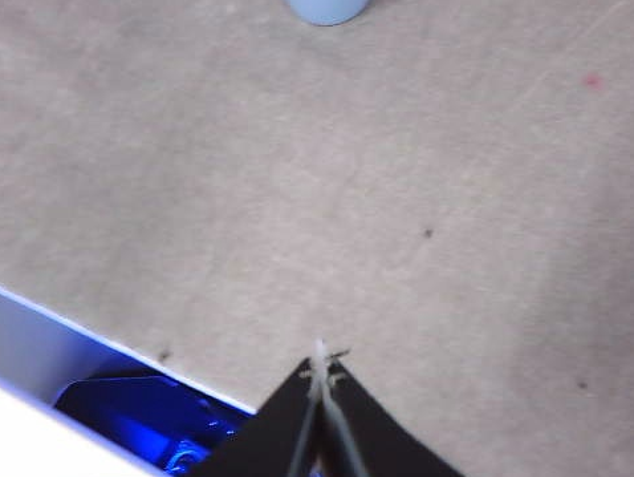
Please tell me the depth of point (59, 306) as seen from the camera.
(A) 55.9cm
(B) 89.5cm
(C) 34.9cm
C
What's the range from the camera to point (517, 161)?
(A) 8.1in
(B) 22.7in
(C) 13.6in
C
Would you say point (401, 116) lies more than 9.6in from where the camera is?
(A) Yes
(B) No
A
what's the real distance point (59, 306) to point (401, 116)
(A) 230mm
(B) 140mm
A
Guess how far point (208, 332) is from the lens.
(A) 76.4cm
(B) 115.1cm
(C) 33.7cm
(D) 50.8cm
C
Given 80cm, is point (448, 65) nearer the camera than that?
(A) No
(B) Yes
B
